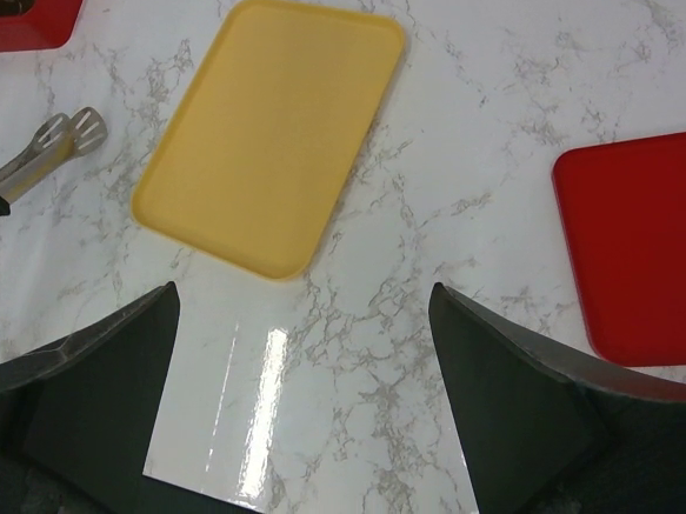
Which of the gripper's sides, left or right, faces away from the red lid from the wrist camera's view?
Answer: left
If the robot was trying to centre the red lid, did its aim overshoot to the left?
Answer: yes
